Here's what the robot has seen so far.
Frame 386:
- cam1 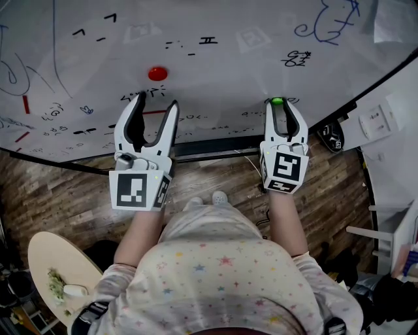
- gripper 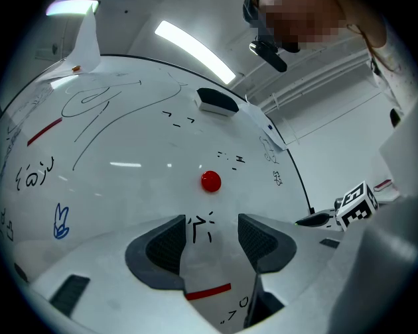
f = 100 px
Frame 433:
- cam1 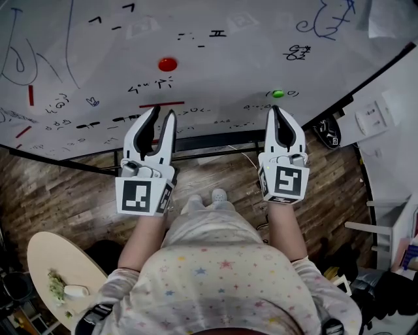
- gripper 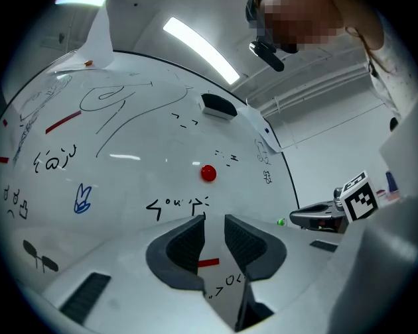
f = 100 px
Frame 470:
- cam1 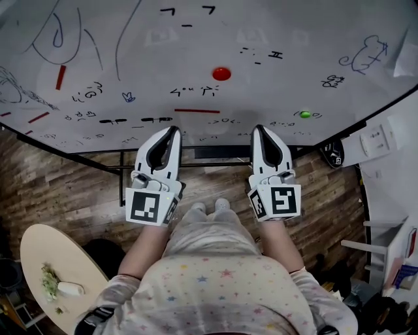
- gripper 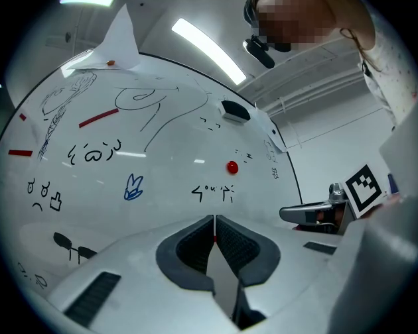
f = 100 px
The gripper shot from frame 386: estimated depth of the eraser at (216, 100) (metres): 0.209
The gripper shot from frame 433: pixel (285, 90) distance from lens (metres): 1.501
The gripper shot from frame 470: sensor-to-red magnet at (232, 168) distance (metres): 0.216
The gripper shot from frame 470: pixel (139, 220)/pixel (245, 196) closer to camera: pixel (139, 220)
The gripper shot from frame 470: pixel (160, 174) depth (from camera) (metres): 0.146
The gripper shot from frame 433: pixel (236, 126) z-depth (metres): 0.310
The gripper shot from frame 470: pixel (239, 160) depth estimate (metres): 0.249
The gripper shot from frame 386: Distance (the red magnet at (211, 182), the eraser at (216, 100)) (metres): 0.192
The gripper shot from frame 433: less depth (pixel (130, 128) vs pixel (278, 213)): pixel (130, 128)
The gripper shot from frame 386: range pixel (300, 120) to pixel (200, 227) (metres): 2.451
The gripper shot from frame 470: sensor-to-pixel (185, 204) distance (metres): 0.149
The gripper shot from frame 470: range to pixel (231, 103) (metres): 0.276
